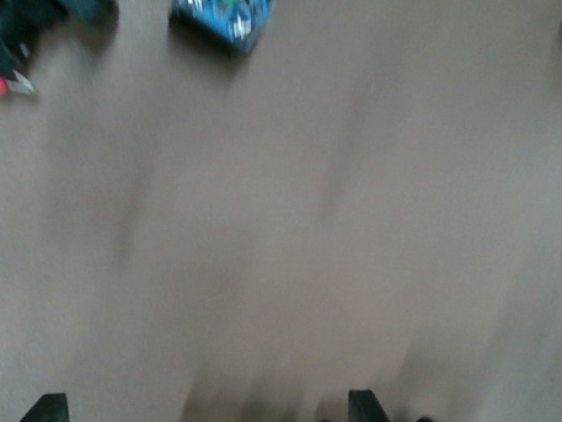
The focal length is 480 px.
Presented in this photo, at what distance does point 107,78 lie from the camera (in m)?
0.196

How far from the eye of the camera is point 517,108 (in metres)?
0.272

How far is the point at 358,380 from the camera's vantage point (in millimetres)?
268

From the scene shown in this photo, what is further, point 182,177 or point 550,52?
point 550,52

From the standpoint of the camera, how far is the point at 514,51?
0.264 metres

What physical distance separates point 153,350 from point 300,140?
12.4cm

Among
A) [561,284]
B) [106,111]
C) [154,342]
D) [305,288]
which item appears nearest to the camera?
[106,111]

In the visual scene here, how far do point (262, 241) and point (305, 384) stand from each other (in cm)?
8.5

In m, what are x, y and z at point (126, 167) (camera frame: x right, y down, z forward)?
(-0.068, -0.019, 0.205)

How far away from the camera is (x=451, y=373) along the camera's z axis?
0.955ft

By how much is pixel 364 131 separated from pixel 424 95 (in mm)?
38

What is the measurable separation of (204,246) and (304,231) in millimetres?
51

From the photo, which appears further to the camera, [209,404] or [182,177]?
[209,404]

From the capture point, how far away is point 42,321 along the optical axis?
0.204 m

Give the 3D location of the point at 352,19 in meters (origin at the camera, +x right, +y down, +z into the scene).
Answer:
(0.033, -0.090, 0.230)

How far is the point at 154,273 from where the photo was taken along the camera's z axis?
218 mm

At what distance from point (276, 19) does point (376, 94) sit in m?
0.062

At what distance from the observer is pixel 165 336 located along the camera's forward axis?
22.5cm

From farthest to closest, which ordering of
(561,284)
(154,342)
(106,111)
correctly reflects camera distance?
(561,284), (154,342), (106,111)

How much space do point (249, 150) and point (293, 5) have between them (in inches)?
2.68

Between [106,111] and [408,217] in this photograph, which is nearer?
[106,111]

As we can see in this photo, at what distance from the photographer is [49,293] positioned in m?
0.203

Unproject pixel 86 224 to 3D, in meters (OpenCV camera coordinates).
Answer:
(-0.086, 0.006, 0.204)
